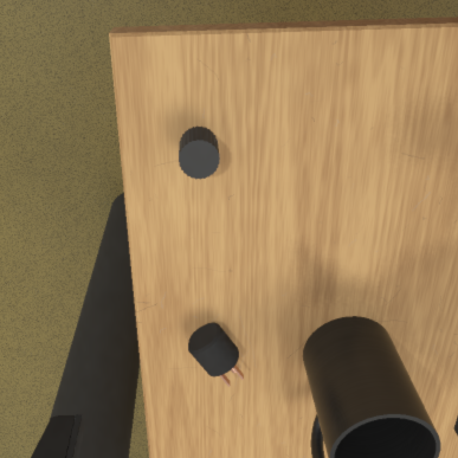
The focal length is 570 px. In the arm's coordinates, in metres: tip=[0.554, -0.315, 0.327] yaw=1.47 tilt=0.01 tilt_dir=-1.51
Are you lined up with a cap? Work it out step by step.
Cap: pixel (199, 153)
Spot straight below the gripper: (217, 96)
Gap right in the image ~ -0.011 m
Gap up in the image ~ -0.028 m
Image right, in the arm's axes = (cos(yaw), sin(yaw)) = (cos(1.47), sin(1.47)) = (0.101, 0.995)
Image up, in the arm's axes = (-sin(yaw), cos(yaw)) = (-0.995, 0.101)
Move = gap right * image right + gap up * image up = -0.011 * (0.101, 0.995) + (-0.028) * (-0.995, 0.101) = (0.027, -0.014) m
New position = tip + move = (0.554, -0.315) + (0.027, -0.014) = (0.581, -0.329) m
Length of the move = sqrt(0.027**2 + (-0.014)**2) = 0.030 m
Lined up (within 0.02 m)? 0.030 >= 0.02, so no
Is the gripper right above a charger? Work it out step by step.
Charger: pixel (214, 352)
Spot straight below the gripper: (217, 96)
Gap right in the image ~ 0.001 m
Gap up in the image ~ -0.183 m
Image right, in the arm's axes = (cos(yaw), sin(yaw)) = (cos(1.47), sin(1.47)) = (0.101, 0.995)
Image up, in the arm's axes = (-sin(yaw), cos(yaw)) = (-0.995, 0.101)
Move = gap right * image right + gap up * image up = 0.001 * (0.101, 0.995) + (-0.183) * (-0.995, 0.101) = (0.182, -0.017) m
New position = tip + move = (0.554, -0.315) + (0.182, -0.017) = (0.736, -0.332) m
Length of the move = sqrt(0.182**2 + (-0.017)**2) = 0.183 m
Lined up (within 0.02 m)? 0.183 >= 0.02, so no
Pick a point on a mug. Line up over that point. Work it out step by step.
Mug: pixel (360, 394)
Spot straight below the gripper: (217, 96)
Gap right in the image ~ 0.095 m
Gap up in the image ~ -0.175 m
Image right, in the arm's axes = (cos(yaw), sin(yaw)) = (cos(1.47), sin(1.47)) = (0.101, 0.995)
Image up, in the arm's axes = (-sin(yaw), cos(yaw)) = (-0.995, 0.101)
Move = gap right * image right + gap up * image up = 0.095 * (0.101, 0.995) + (-0.175) * (-0.995, 0.101) = (0.184, 0.077) m
New position = tip + move = (0.554, -0.315) + (0.184, 0.077) = (0.738, -0.238) m
Length of the move = sqrt(0.184**2 + 0.077**2) = 0.199 m
Lined up already (within 0.02 m)? 0.199 >= 0.02, so no
